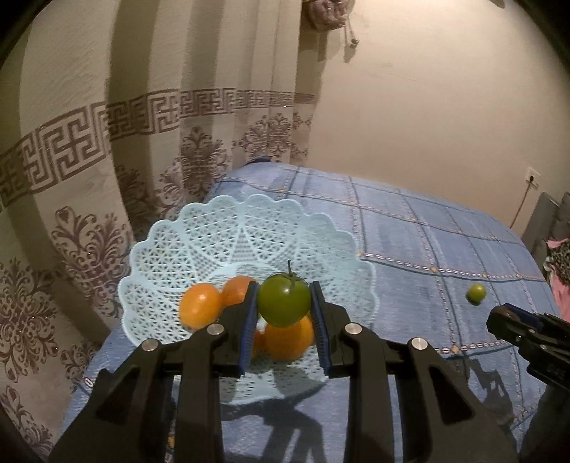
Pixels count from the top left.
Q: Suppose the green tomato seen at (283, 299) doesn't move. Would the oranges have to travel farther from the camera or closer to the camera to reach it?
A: closer
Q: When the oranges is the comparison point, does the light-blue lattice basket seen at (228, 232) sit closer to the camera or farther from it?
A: farther
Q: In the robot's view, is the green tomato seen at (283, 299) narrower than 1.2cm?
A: no
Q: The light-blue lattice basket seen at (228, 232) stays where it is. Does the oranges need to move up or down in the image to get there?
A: up
